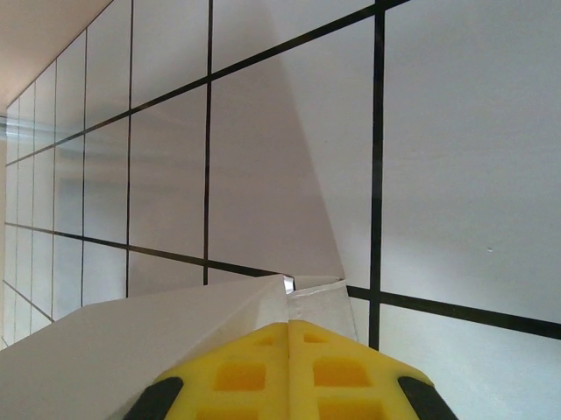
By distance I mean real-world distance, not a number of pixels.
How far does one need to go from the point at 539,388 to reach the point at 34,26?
44.3cm

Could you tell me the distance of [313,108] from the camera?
13.8 cm

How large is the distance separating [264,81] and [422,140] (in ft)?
0.265

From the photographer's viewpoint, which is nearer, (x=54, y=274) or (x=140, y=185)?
(x=140, y=185)

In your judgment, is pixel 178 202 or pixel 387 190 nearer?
pixel 387 190

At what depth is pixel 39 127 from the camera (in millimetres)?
441

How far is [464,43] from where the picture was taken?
100mm

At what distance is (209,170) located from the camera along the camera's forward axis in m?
0.187

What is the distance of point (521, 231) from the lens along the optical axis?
0.297ft

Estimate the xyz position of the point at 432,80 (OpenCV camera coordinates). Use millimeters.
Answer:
(47, -42, 107)

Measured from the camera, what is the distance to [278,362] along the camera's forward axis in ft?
0.225

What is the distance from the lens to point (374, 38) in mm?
120

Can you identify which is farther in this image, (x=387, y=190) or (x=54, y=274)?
(x=54, y=274)

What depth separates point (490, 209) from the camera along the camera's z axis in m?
0.096

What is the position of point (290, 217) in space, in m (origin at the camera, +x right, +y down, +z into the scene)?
(0.004, 0.002, 0.146)

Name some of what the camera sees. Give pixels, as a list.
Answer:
- box (132, 346)

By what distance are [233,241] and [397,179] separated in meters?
0.088

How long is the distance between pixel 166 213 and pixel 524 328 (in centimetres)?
18.8
